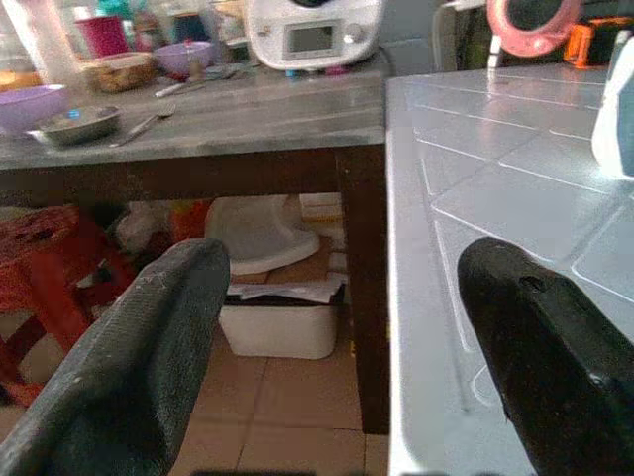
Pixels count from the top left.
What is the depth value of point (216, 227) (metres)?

Looks like 1.071 metres.

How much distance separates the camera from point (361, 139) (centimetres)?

The camera is 48.5 centimetres from point (361, 139).

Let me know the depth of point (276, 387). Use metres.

The camera is 0.981 metres from point (276, 387).

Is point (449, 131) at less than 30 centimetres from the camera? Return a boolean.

false

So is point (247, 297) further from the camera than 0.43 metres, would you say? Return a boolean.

true

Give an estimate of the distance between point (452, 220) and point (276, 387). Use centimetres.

Estimated: 81.7 centimetres.

